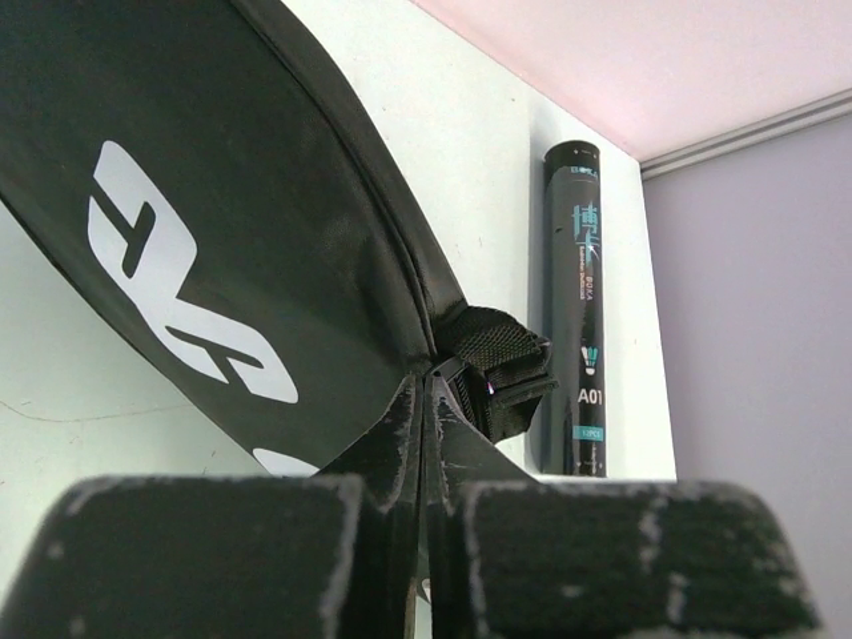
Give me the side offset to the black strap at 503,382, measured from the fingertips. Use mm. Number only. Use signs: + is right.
23
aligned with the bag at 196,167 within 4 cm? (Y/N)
N
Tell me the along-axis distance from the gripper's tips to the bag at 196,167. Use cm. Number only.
4.7
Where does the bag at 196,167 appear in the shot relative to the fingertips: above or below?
above
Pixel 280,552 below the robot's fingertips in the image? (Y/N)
Y
